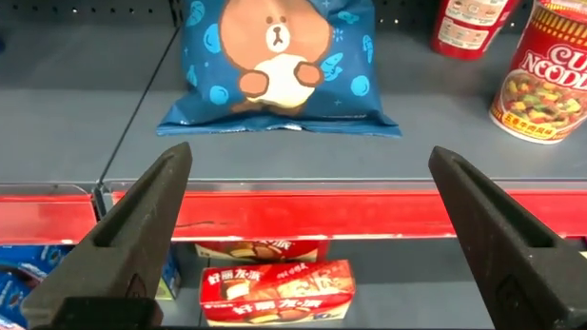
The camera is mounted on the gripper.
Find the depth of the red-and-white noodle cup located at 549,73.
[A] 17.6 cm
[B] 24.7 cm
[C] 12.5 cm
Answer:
[B]
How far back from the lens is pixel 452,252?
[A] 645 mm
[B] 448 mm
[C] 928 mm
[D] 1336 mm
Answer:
[A]
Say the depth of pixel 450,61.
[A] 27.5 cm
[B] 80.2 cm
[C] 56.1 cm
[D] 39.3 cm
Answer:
[D]
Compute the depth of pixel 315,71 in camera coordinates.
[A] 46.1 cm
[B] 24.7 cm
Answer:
[B]
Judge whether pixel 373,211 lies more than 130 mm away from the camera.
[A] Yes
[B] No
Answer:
[A]
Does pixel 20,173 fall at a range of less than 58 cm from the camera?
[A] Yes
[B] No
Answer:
[A]
